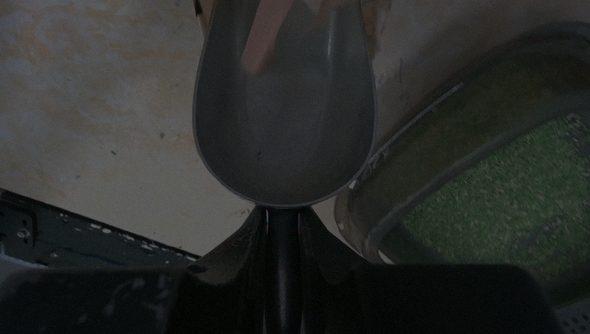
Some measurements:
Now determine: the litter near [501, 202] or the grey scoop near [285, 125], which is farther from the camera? litter
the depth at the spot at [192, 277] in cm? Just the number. 3.8
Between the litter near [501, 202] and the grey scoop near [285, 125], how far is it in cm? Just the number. 32.1
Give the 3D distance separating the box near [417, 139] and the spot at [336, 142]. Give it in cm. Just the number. 13.5
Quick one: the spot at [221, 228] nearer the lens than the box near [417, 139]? No.
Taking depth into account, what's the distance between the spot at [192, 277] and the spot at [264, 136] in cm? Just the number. 11.3
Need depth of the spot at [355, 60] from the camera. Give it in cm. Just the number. 14.1
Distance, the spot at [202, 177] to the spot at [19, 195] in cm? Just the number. 27.4
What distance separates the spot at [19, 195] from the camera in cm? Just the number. 41.5
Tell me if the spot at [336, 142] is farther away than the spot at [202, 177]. No.
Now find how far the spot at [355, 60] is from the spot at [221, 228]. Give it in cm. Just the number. 32.5
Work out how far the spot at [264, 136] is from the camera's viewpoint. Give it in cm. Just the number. 14.7
